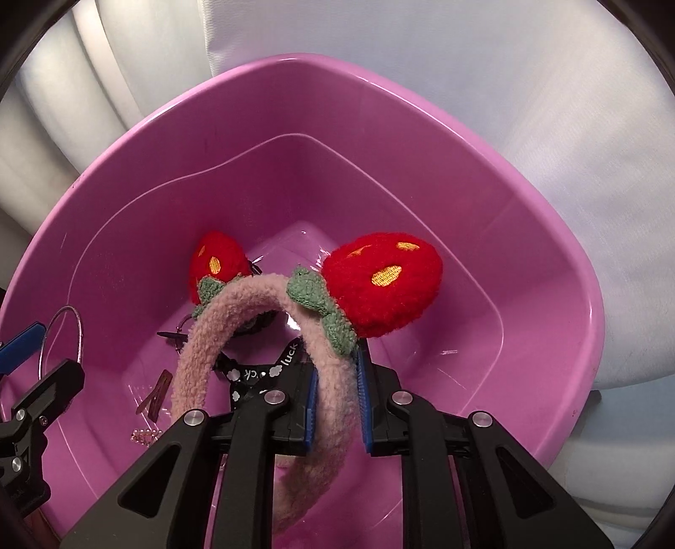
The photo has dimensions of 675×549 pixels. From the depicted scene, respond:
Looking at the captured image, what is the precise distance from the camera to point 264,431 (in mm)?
62

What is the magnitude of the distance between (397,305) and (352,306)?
1.8 cm

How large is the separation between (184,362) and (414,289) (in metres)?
0.13

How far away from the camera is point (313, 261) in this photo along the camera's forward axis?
0.735ft

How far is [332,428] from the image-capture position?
8.4 centimetres

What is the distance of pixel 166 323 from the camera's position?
189mm

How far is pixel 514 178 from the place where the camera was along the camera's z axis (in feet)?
0.24

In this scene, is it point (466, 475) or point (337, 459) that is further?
point (337, 459)

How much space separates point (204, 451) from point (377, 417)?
53 millimetres

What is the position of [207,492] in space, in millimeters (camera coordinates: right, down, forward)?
(-37, 57, 48)

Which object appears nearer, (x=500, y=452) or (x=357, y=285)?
(x=500, y=452)

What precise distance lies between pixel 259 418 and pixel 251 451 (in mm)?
13

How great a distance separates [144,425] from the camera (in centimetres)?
18.4

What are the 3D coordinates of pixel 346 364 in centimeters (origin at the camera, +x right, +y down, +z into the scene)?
(0.3, 2.9, 9.8)

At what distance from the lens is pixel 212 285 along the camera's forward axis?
14.7 cm

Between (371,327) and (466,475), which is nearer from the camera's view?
(466,475)

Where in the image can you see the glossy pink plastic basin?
[527,236]

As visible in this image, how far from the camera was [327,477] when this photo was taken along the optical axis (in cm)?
8.3
